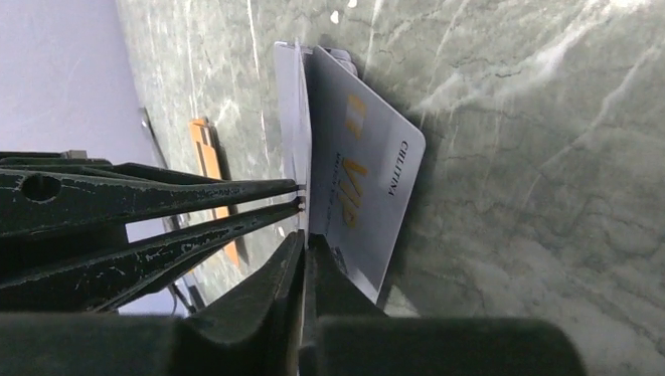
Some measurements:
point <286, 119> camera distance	17.2 centimetres
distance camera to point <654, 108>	6.3 centimetres
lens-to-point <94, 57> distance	61.3 centimetres
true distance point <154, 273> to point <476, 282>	9.6 centimetres
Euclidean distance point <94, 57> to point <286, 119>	56.9 centimetres
